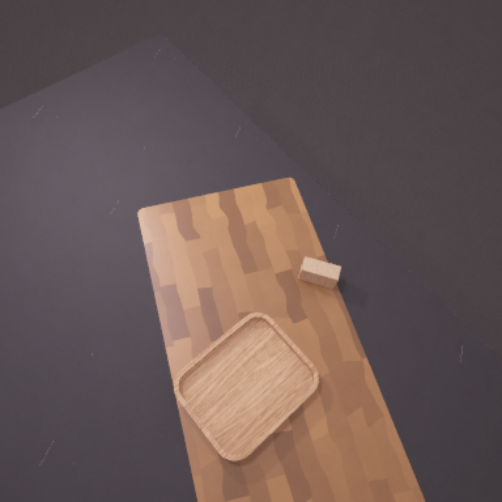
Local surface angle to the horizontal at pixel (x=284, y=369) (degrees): 0°
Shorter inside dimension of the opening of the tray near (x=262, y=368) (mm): 141 mm
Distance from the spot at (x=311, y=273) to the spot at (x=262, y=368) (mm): 174 mm
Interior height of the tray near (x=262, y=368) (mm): 15 mm
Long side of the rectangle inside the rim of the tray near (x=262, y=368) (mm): 176 mm
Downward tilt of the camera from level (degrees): 64°
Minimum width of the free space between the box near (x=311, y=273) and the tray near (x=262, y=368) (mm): 93 mm
